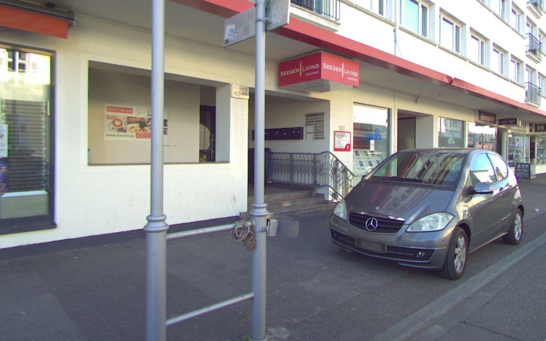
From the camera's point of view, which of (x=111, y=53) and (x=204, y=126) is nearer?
(x=111, y=53)

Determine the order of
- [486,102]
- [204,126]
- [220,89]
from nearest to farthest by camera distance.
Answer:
[220,89] < [204,126] < [486,102]

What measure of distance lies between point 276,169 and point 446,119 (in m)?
9.42

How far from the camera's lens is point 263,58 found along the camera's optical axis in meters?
2.74

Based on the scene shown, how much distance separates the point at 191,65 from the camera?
6.32 metres

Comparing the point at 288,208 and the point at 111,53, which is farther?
the point at 288,208

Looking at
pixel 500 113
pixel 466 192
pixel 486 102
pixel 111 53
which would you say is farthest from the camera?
pixel 500 113

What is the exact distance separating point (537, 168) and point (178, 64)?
25.3 metres

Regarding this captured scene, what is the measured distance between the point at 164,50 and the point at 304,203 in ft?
22.5

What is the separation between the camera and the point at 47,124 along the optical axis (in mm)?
5120

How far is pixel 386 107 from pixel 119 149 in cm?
780

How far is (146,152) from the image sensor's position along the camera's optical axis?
792cm

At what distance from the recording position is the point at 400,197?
4634mm

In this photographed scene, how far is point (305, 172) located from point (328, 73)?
333cm

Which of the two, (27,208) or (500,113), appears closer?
(27,208)

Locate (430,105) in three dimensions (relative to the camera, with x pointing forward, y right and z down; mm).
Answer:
(12637, 5640, -2233)

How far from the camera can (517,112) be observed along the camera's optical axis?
17.5 meters

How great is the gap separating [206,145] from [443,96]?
8.79 meters

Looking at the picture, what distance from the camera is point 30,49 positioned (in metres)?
4.82

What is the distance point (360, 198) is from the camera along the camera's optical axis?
195 inches

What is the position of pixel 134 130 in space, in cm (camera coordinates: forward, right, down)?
(775, -300, -84)

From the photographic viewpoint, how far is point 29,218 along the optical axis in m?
4.90

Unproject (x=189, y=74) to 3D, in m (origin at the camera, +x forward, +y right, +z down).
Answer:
(6.32, -1.49, -1.65)
